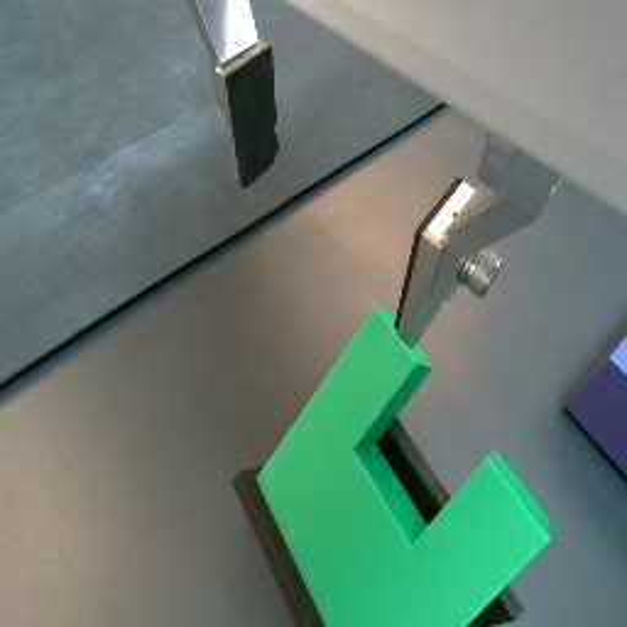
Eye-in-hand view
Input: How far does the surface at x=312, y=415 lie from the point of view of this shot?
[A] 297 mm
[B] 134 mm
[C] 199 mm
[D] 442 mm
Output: [C] 199 mm
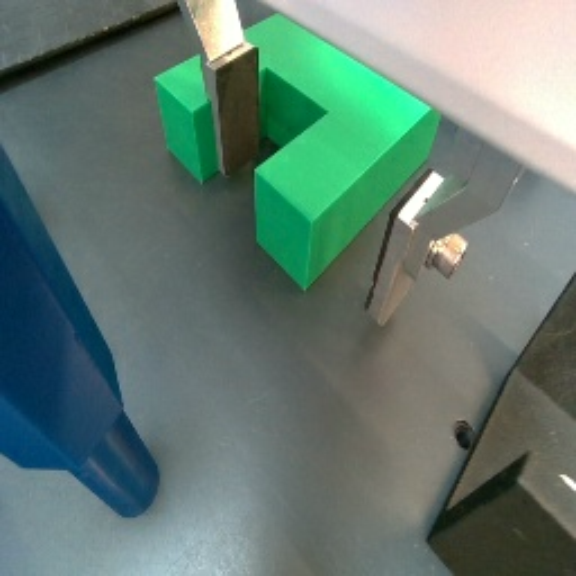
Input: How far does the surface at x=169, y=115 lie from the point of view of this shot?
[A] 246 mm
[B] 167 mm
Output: [B] 167 mm
